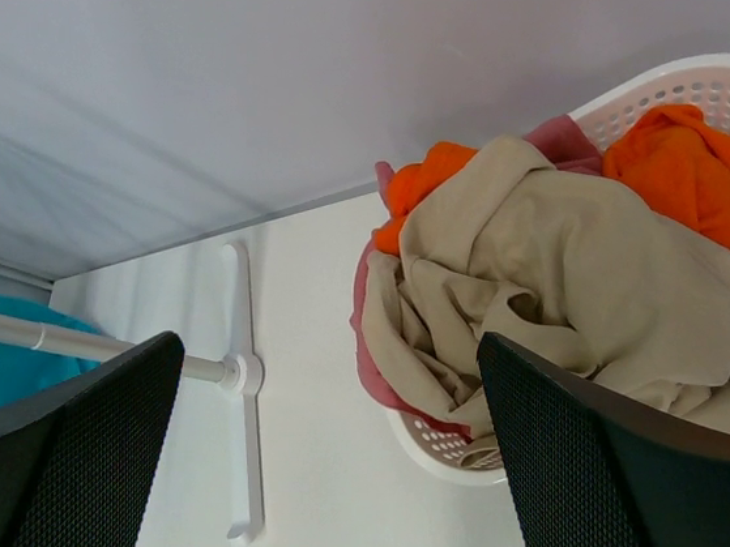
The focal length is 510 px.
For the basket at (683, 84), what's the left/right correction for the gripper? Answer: right by 260 millimetres
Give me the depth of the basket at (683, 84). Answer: about 377 millimetres
